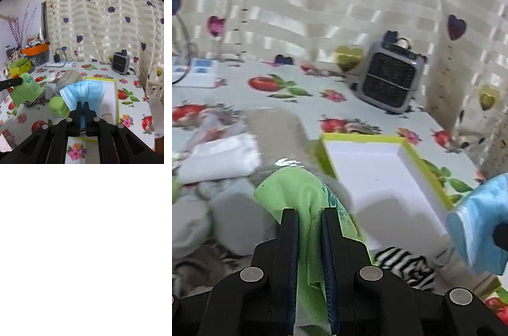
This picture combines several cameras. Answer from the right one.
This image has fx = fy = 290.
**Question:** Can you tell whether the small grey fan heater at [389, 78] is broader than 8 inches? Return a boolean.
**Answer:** False

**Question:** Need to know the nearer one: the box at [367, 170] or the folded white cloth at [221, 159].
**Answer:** The folded white cloth.

